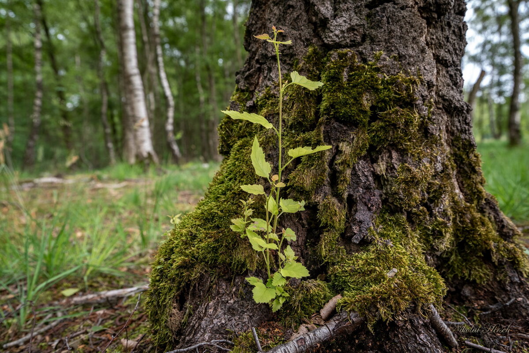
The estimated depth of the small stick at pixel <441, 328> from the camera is 46 cm.
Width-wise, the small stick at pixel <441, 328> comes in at 2 cm.
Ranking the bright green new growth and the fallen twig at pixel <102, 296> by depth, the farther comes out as the fallen twig.
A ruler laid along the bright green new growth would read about 42 cm.
